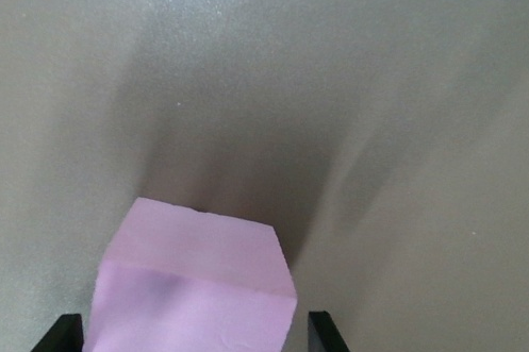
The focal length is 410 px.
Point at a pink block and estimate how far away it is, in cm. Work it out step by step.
Location: (194, 304)
Edges: (93, 303), (283, 341)
Apparent size = √((283 − 93)² + (341 − 303)²) = 194 px
Physical size ≈ 6.1 cm
Distance = focal length × physical size ÷ apparent size = 410 × 6.1 ÷ 194 = 12.9 cm
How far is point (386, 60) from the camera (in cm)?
16.6
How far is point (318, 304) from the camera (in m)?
0.196
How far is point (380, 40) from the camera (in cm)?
16.4
